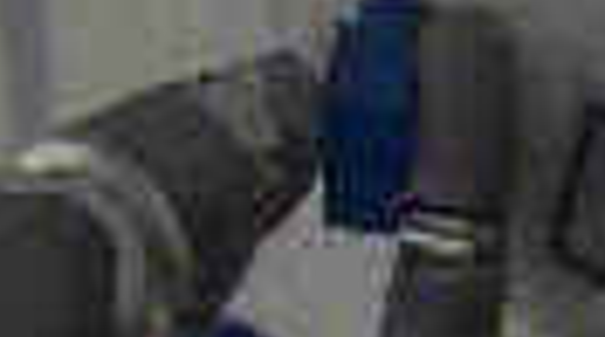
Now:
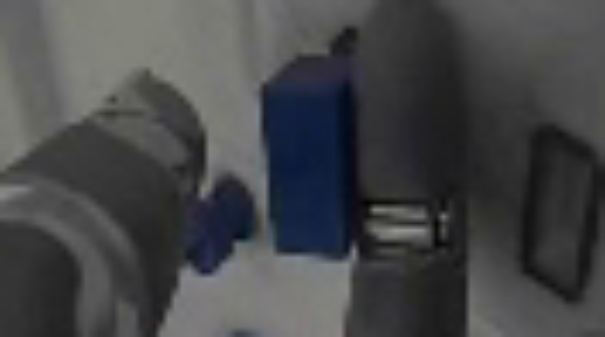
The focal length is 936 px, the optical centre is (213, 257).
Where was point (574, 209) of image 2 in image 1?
out of view
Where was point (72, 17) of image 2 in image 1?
out of view
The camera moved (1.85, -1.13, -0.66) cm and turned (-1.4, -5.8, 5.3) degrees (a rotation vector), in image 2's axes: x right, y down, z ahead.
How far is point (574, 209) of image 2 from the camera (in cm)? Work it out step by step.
Match in image 1: out of view, so can't triangulate
Estimated depth ≈ 12.8 cm
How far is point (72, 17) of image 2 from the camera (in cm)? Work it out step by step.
Match in image 1: out of view, so can't triangulate
Estimated depth ≈ 23.3 cm
